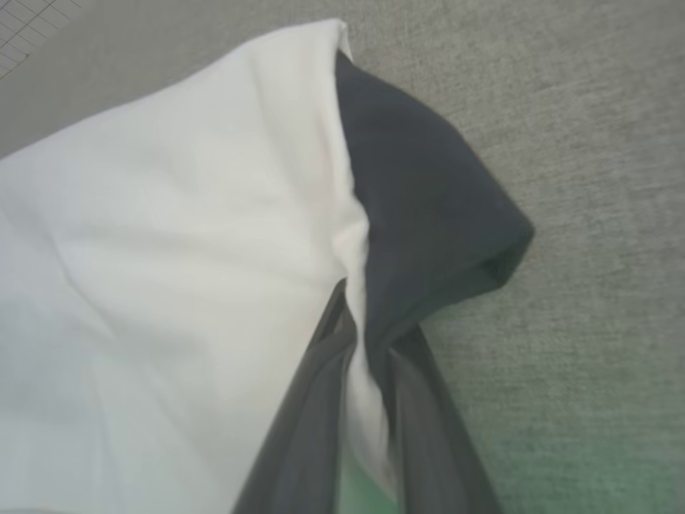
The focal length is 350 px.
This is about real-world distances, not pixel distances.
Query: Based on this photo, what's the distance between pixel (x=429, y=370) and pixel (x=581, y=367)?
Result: 3.7 cm.
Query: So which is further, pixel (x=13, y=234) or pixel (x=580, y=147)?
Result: Pixel (x=13, y=234).
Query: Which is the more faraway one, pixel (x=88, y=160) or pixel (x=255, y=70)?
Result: Pixel (x=88, y=160).
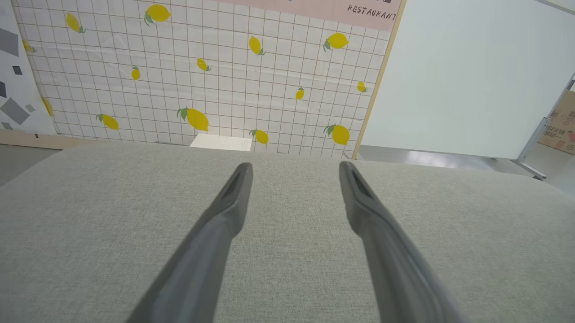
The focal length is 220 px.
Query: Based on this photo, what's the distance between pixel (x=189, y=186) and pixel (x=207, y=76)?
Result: 57.4 cm.
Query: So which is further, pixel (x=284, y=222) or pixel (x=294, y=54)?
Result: Pixel (x=294, y=54).
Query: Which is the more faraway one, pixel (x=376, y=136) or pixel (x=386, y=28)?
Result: Pixel (x=376, y=136).
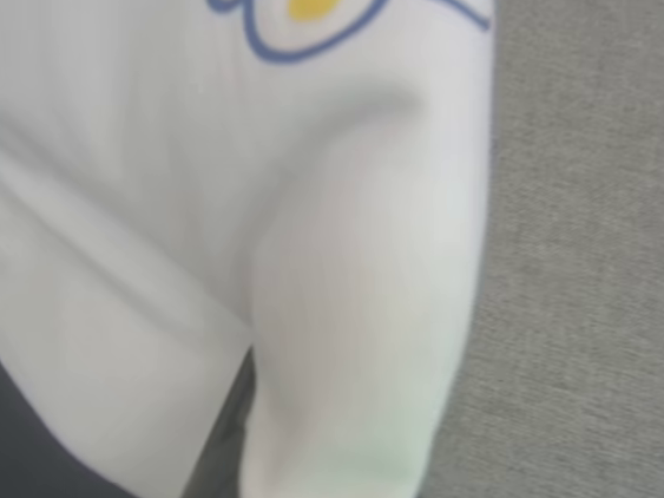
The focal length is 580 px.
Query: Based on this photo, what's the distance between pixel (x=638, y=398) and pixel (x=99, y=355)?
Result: 14.8 cm.
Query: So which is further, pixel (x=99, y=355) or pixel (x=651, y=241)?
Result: Pixel (x=651, y=241).
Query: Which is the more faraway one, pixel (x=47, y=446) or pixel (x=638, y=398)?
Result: Pixel (x=638, y=398).
